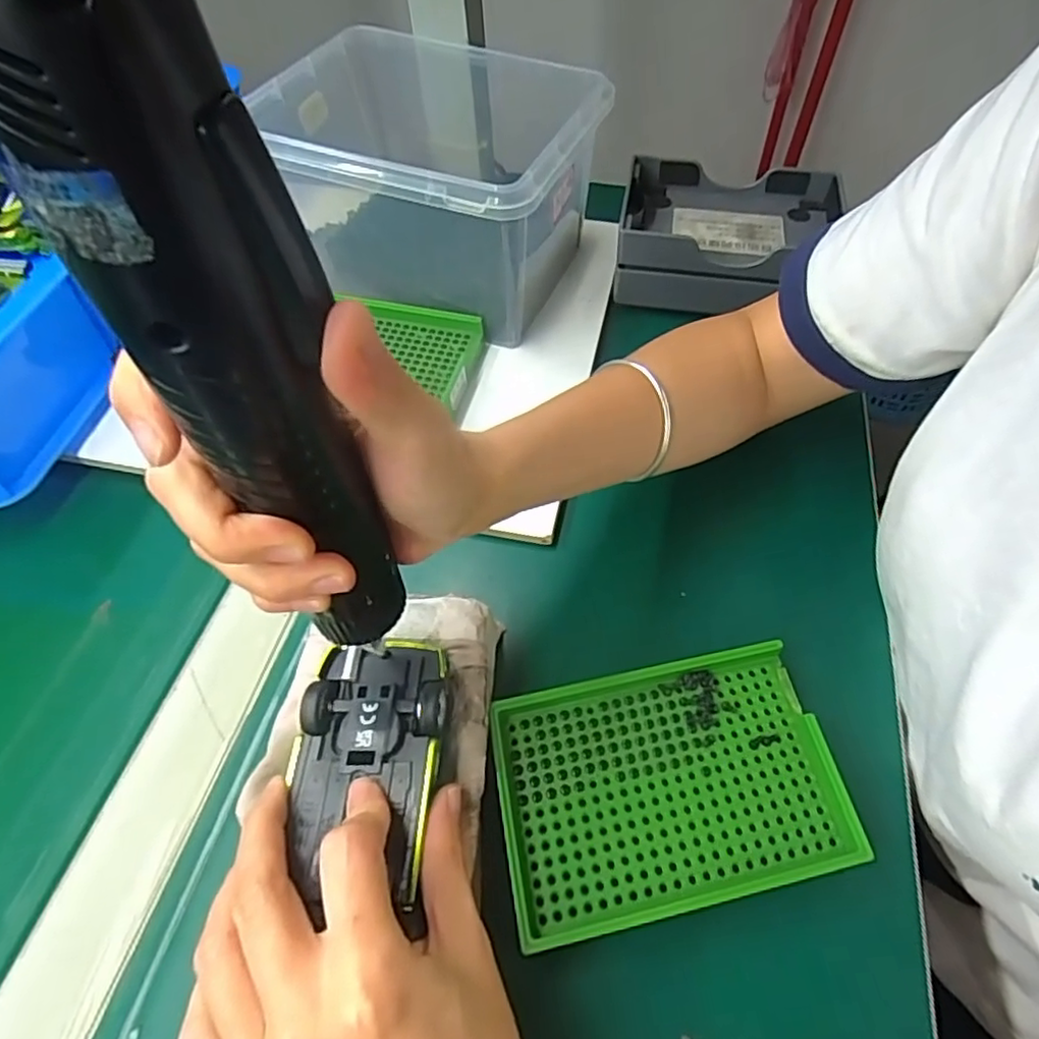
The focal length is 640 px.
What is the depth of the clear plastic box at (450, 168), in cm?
43.6
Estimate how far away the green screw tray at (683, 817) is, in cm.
27.2
